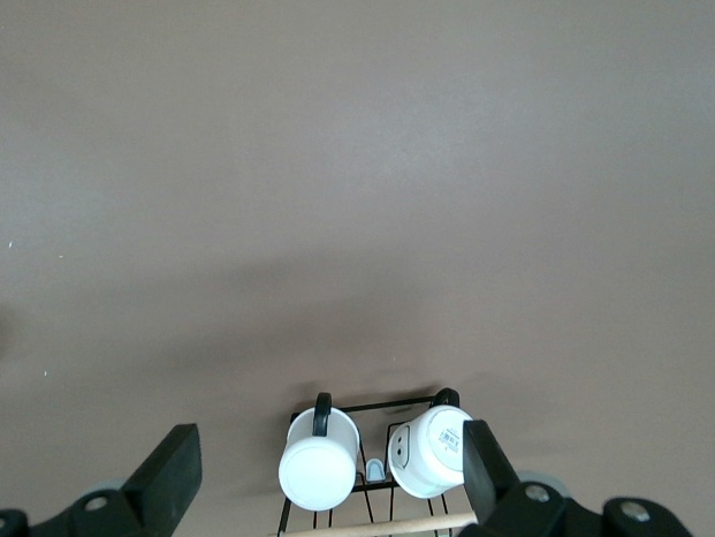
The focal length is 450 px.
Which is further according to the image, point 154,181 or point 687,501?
point 687,501

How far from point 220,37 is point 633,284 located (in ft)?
2.11

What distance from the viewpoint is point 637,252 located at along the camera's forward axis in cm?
60.6

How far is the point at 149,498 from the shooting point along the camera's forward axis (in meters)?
0.12

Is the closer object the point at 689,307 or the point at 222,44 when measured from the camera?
the point at 222,44

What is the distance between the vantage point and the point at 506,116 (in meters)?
0.57

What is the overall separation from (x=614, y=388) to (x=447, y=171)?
400 mm

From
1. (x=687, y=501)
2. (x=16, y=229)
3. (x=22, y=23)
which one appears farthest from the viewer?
(x=687, y=501)

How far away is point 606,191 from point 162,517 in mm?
633

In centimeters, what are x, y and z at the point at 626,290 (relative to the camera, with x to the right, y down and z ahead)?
(37.7, 3.1, 61.6)

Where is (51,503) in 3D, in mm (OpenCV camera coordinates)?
(-455, 348, 662)

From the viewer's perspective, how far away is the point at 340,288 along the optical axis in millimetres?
616

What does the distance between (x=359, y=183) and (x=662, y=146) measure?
15.95 inches

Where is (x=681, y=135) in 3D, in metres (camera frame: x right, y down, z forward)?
(0.428, -0.176, 0.578)

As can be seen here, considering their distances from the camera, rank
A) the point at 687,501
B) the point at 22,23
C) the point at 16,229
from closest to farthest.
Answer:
the point at 22,23 < the point at 16,229 < the point at 687,501

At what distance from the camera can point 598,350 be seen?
0.63 m

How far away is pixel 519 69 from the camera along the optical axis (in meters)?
0.56

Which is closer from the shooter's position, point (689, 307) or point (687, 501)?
point (689, 307)

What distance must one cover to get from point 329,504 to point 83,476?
448 mm

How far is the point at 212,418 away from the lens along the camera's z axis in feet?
2.12

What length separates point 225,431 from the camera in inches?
25.57

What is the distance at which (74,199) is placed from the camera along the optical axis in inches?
23.30

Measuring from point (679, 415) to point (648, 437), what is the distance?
5.5 centimetres
